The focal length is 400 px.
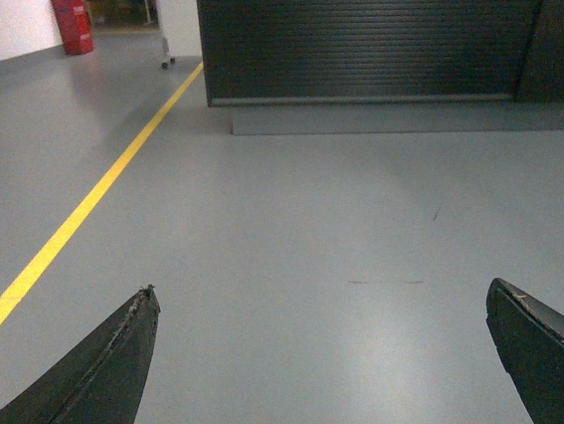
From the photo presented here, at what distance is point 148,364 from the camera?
0.306 feet

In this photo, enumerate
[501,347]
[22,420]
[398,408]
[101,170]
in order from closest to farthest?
[22,420] → [501,347] → [398,408] → [101,170]

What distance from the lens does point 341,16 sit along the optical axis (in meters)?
1.507

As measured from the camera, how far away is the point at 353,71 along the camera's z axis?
5.264 ft

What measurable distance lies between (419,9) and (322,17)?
0.367 metres

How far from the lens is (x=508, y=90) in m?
1.672

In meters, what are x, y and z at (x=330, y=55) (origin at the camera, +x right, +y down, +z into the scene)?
(0.191, -0.616, 1.572)

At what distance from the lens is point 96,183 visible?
151.2cm

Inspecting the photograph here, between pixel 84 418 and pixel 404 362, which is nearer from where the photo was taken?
pixel 84 418

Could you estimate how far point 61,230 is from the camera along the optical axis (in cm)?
124.0

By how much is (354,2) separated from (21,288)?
1.429 metres

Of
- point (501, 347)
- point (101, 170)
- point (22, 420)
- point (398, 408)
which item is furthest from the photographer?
point (101, 170)

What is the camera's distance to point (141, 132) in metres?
1.988

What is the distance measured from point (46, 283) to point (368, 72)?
1345 mm

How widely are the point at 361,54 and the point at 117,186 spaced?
106.5 cm

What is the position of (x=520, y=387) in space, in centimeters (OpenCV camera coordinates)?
(5.3, 3.9, 8.8)

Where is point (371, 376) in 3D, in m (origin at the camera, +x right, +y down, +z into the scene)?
(0.173, 0.318, 0.767)

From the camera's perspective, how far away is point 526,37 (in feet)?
5.173

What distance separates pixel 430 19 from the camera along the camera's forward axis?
1528 mm

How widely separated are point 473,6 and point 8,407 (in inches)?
72.06

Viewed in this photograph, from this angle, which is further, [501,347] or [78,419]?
[501,347]

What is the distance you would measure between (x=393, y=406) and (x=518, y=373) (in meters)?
0.716
